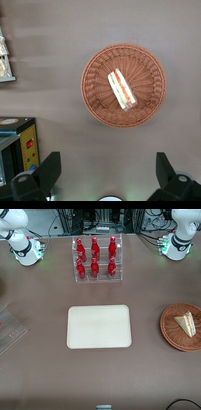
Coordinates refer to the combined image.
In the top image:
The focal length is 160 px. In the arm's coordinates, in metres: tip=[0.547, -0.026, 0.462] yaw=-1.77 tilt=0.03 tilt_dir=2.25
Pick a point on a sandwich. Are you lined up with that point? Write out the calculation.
Sandwich: pixel (121, 88)
Going straight down, the gripper lands at: (119, 97)
Offset right in the image: about 0.007 m
Offset up in the image: about 0.027 m
Image right, in the arm's axes = (cos(yaw), sin(yaw)) = (cos(-1.77), sin(-1.77)) = (-0.198, -0.980)
Image up, in the arm's axes = (-sin(yaw), cos(yaw)) = (0.980, -0.198)
Move = offset right * image right + offset up * image up = 0.007 * (-0.198, -0.980) + 0.027 * (0.980, -0.198) = (0.025, -0.012) m
Goal = tip + move = (0.547, -0.026) + (0.025, -0.012) = (0.572, -0.038) m
Distance to move = sqrt(0.025^2 + (-0.012)^2) = 0.028 m
Lined up (within 0.02 m)? 0.028 >= 0.02, so no
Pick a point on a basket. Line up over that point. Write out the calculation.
Basket: pixel (97, 105)
Going straight down, the gripper lands at: (119, 97)
Offset right in the image: about -0.084 m
Offset up in the image: about -0.042 m
Image right, in the arm's axes = (cos(yaw), sin(yaw)) = (cos(-1.77), sin(-1.77)) = (-0.198, -0.980)
Image up, in the arm's axes = (-sin(yaw), cos(yaw)) = (0.980, -0.198)
Move = offset right * image right + offset up * image up = -0.084 * (-0.198, -0.980) + (-0.042) * (0.980, -0.198) = (-0.025, 0.091) m
Goal = tip + move = (0.547, -0.026) + (-0.025, 0.091) = (0.522, 0.065) m
Distance to move = sqrt((-0.025)^2 + 0.091^2) = 0.094 m
Lined up to begin with (within 0.02 m)? 0.094 >= 0.02, so no
